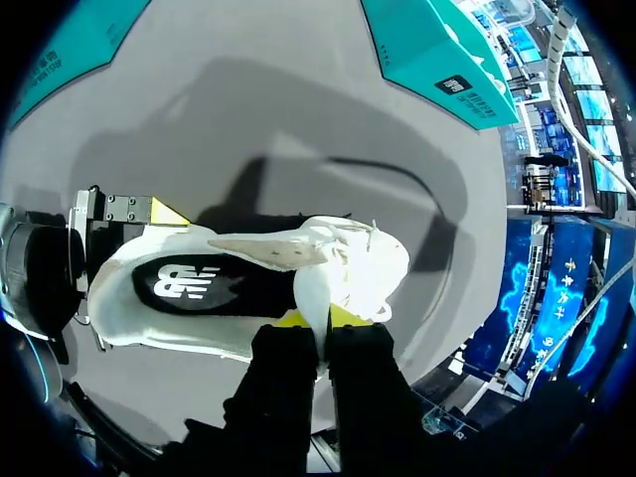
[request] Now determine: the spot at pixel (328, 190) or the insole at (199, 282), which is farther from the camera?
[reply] The spot at pixel (328, 190).
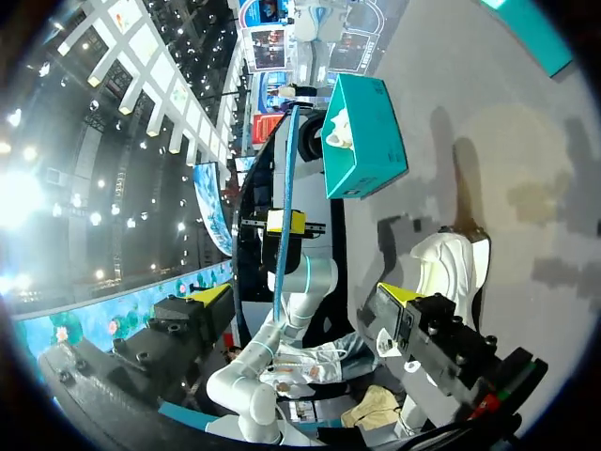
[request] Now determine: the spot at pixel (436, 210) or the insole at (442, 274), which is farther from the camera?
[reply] The spot at pixel (436, 210).
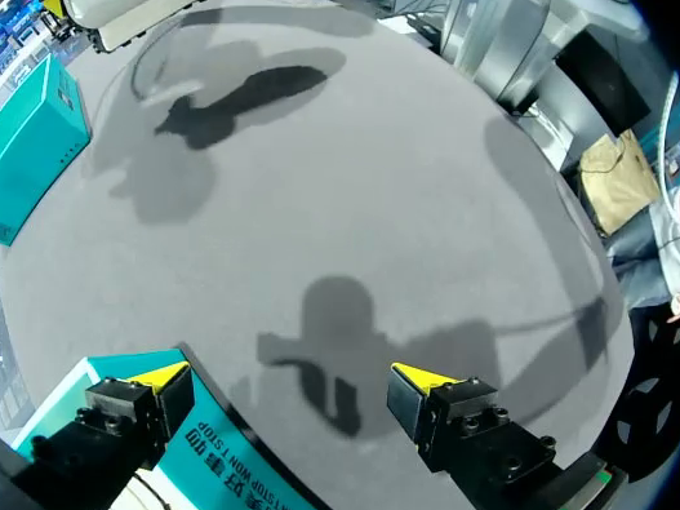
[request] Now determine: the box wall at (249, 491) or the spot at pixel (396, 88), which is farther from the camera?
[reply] The spot at pixel (396, 88).
